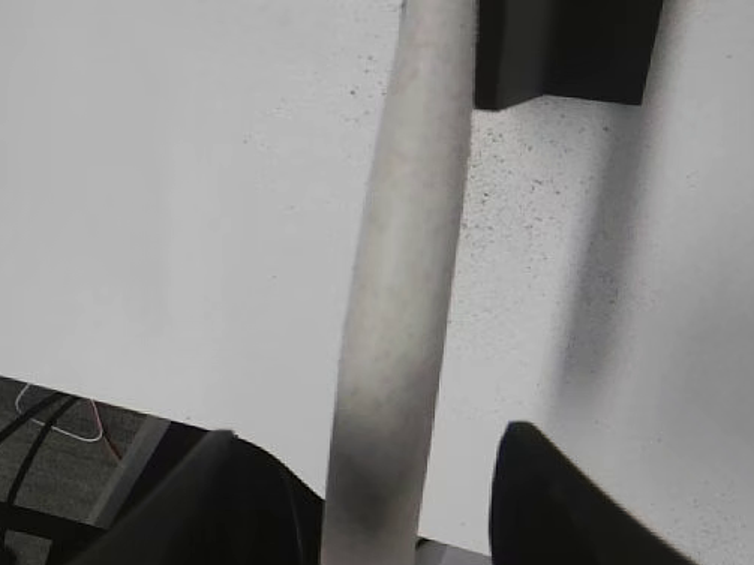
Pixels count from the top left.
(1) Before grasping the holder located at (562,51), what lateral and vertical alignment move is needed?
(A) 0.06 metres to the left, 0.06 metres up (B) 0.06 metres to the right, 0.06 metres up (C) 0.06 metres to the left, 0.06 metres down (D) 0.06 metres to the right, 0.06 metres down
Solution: B
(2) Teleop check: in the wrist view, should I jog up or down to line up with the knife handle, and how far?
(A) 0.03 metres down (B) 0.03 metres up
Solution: B
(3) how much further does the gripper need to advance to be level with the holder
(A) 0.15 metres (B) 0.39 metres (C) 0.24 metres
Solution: A
